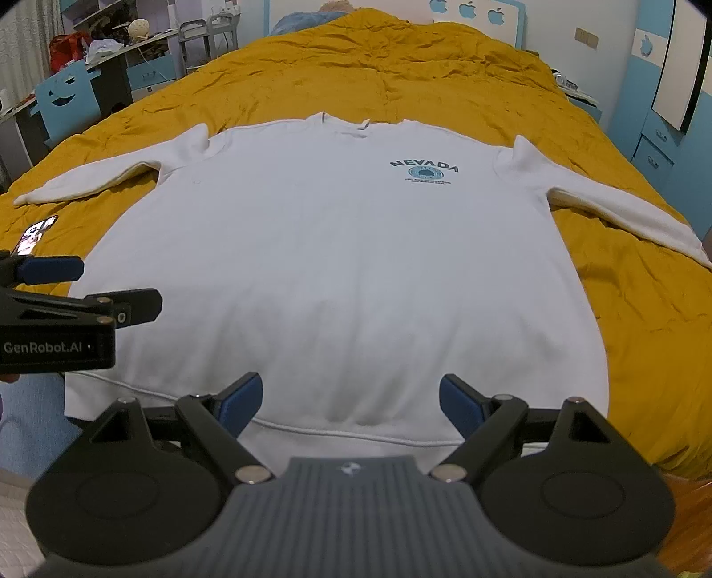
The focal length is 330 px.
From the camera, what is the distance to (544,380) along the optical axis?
0.206 meters

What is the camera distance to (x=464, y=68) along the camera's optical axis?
0.985 m

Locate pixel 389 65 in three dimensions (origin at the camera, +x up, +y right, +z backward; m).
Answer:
(0.860, 0.128, -0.990)

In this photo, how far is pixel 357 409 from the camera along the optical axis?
0.641 feet

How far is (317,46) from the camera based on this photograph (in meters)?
1.129

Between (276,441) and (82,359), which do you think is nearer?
(82,359)

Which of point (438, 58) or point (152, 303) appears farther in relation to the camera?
point (438, 58)

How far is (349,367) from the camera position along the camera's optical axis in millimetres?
209

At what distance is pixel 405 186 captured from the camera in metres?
0.386

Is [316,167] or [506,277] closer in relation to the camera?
[506,277]

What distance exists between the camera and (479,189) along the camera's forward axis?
39.8 centimetres

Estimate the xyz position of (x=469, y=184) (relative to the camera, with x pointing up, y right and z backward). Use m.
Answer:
(0.156, 0.154, -0.407)

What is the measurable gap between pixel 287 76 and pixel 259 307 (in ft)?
3.168

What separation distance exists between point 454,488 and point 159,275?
0.278 m

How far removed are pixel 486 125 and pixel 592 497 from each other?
72.4 centimetres

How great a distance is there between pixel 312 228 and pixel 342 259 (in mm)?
52

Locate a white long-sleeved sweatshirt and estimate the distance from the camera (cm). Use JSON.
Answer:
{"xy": [338, 249], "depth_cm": 28.4}

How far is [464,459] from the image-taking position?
0.204 feet
